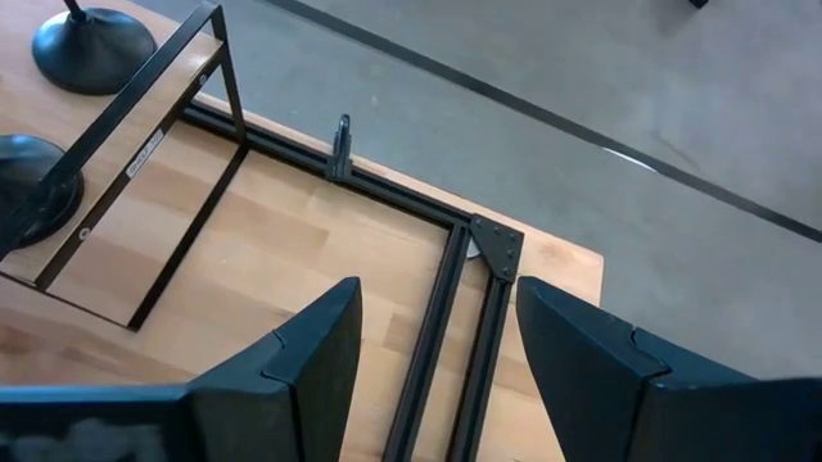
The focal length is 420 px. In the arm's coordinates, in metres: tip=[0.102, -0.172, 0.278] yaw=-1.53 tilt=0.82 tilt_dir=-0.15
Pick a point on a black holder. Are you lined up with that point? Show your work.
Black holder: pixel (93, 45)
Going straight down, the gripper lands at: (355, 390)
Error right in the picture ≈ -0.187 m
Error up in the picture ≈ 0.183 m
Picture right, in the arm's axes = (cos(yaw), sin(yaw)) = (cos(-1.53), sin(-1.53)) = (0.041, -0.999)
Picture up, in the arm's axes = (-sin(yaw), cos(yaw)) = (0.999, 0.041)
Move = error right * picture right + error up * picture up = -0.187 * (0.041, -0.999) + 0.183 * (0.999, 0.041) = (0.175, 0.194) m
Goal = tip + move = (0.102, -0.172) + (0.175, 0.194) = (0.277, 0.022) m
Length of the move = sqrt(0.175^2 + 0.194^2) = 0.261 m
Lined up (within 0.02 m)? 0.261 >= 0.02, so no
